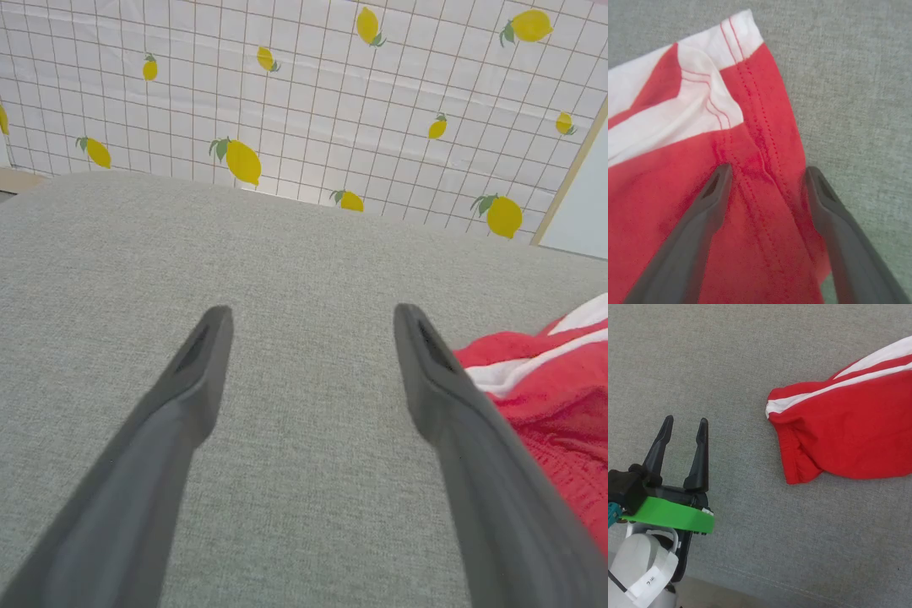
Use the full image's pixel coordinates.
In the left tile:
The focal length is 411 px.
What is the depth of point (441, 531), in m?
0.165
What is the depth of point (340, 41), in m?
0.748
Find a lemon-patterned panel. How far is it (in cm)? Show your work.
Position in the image: (307, 93)
Edge pixels: (8, 121), (596, 121)
Apparent size = 596 − 8 = 588 px
Actual size ≈ 123.4 cm
Depth = focal length × actual size / apparent size = 411 × 123.4 / 588 = 86.3 cm
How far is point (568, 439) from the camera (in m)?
0.167
